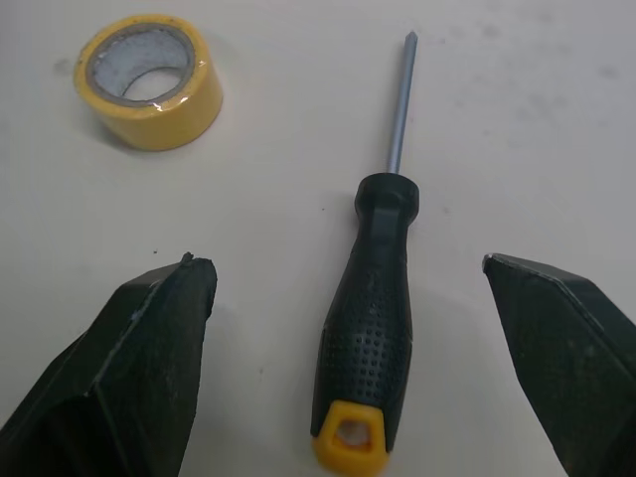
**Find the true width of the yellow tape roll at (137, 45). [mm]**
I'd estimate 42 mm.

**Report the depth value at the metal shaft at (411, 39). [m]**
0.147 m from the camera.

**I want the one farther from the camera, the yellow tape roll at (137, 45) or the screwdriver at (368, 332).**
The yellow tape roll is the more distant one.

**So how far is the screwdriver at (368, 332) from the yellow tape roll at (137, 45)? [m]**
Roughly 0.127 m in a straight line.

